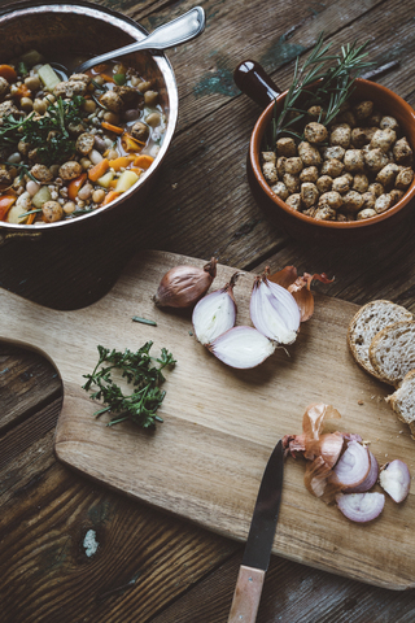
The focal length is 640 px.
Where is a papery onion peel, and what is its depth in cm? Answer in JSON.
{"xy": [300, 287], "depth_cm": 52.1}
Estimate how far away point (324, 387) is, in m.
0.52
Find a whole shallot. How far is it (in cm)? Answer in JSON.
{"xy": [184, 284], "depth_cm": 51.7}
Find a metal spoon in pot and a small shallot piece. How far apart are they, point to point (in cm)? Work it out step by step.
Metal spoon in pot: at (158, 38), depth ≈ 49.6 cm
Small shallot piece: at (274, 310), depth ≈ 51.8 cm
Gap in the image plane ≈ 22.8 cm
Depth gap = 51.8 - 49.6 = 2.2 cm
Straight-line distance = sqrt(gap in the image plane^2 + depth gap^2) = sqrt(22.8^2 + 2.2^2) = 22.9 cm
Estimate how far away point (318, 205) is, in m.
0.51
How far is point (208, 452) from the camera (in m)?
0.51
